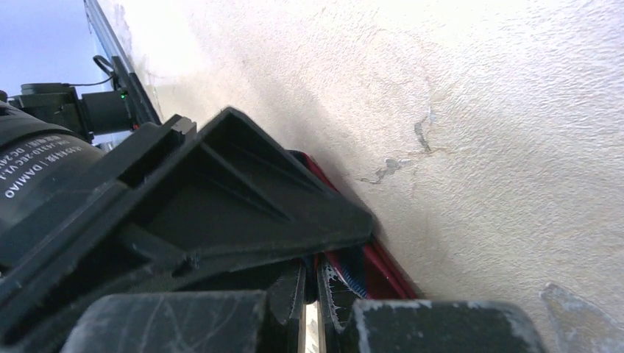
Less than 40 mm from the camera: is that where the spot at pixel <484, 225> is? nope
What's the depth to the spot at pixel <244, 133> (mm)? roughly 132 mm
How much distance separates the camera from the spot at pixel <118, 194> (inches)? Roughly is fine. roughly 4 in
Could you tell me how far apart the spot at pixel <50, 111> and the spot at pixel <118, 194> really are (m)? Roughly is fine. roughly 0.43 m
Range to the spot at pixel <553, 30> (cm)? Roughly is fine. roughly 8 cm
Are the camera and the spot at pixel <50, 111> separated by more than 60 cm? nope
